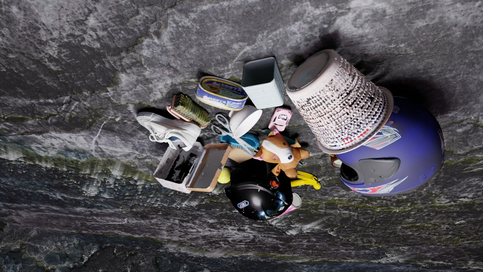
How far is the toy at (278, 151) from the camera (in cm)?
115.6
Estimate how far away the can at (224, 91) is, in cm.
99.1
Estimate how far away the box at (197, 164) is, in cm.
120.6
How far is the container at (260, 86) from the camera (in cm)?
93.5
